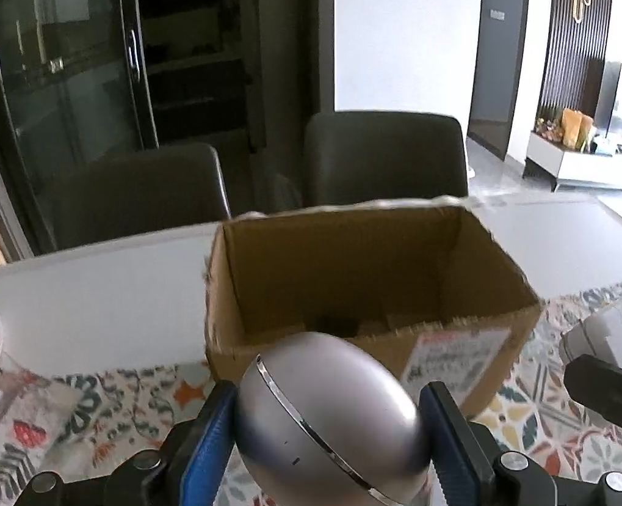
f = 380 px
Check: the surface at (84,326) nearer than 90 centimetres to camera? Answer yes or no.
Answer:
Yes
Check: the open cardboard box @ (481,270) nearer than 20 centimetres to camera? Answer yes or no.
Answer:
No
Check: the surface at (419,255) nearer than 20 centimetres to camera? Answer yes or no.
Answer:
No
Check: the surface at (505,37) nearer than 600 centimetres to camera? Answer yes or no.
Answer:
Yes
Check: the surface at (437,52) nearer than 300 centimetres to camera? Answer yes or no.
Answer:
Yes
Check: the surface at (599,104) nearer than 100 centimetres to camera? Answer yes or no.
Answer:
No
